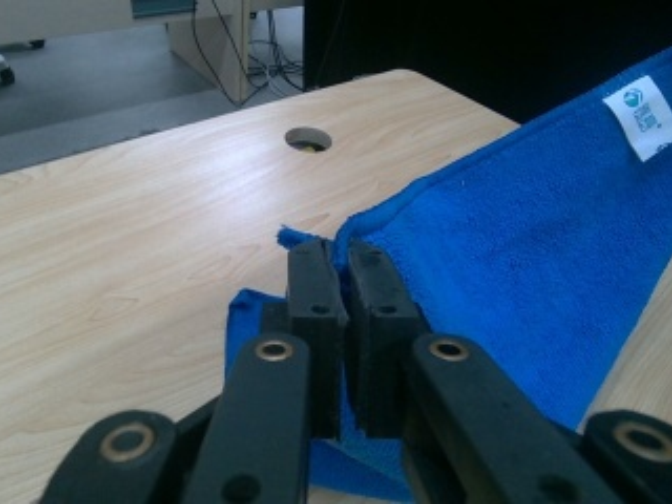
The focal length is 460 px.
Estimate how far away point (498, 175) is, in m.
0.191
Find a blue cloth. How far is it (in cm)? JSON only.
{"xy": [530, 236], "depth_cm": 18.1}
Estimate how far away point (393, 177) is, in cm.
43.6
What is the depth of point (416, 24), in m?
1.317
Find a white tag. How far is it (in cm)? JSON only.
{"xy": [639, 103], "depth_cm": 19.4}
